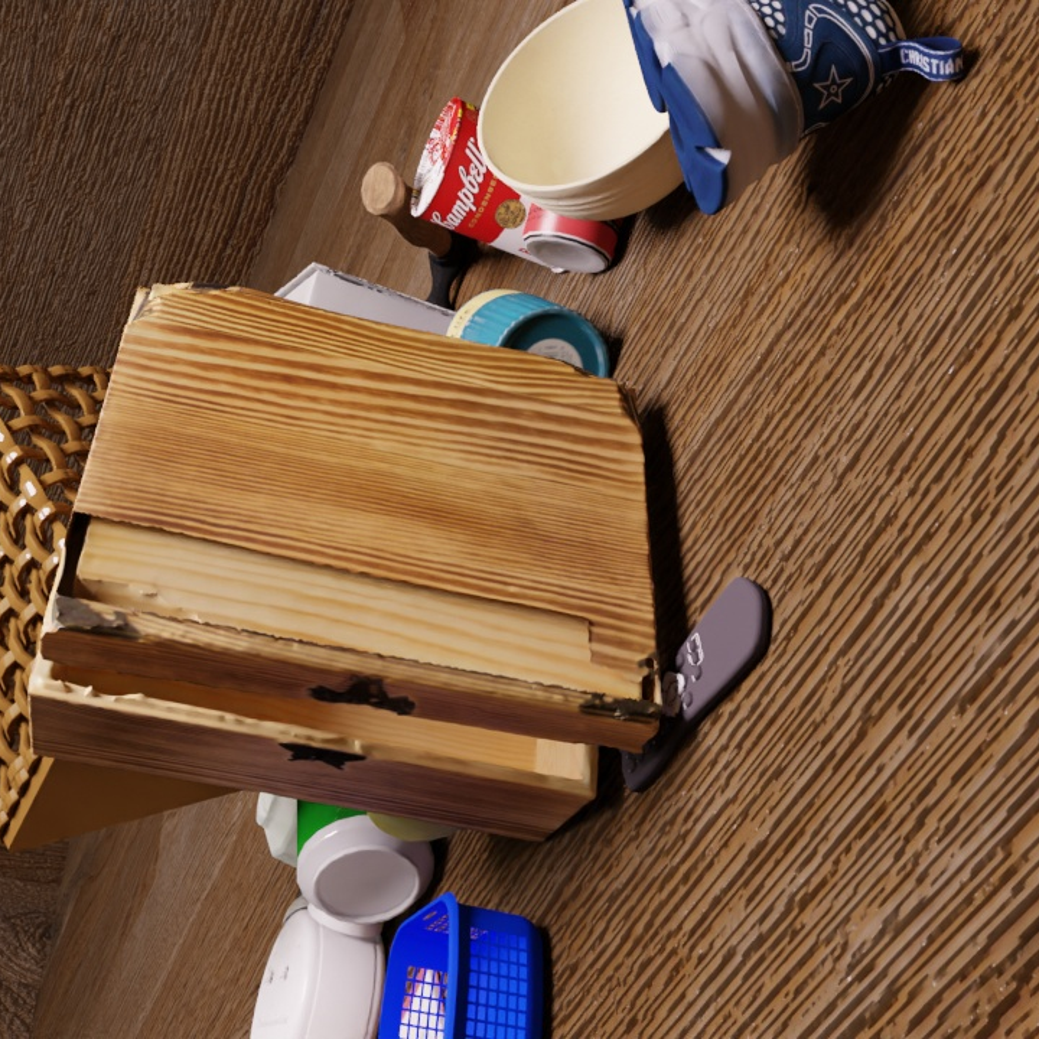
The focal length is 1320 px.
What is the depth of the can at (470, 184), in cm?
93.9
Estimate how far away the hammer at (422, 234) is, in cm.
107.8
